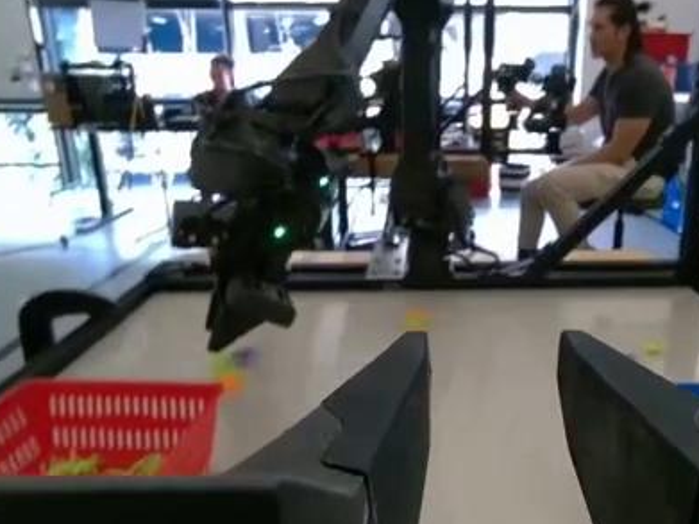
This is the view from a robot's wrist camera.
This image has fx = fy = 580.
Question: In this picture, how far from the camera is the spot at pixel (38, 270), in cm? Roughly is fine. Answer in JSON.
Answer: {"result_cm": 282}

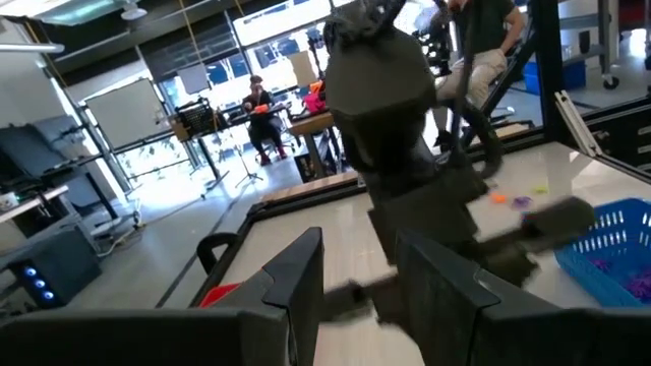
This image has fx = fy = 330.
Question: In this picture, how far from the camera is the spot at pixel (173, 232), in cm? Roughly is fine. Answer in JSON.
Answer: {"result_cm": 272}

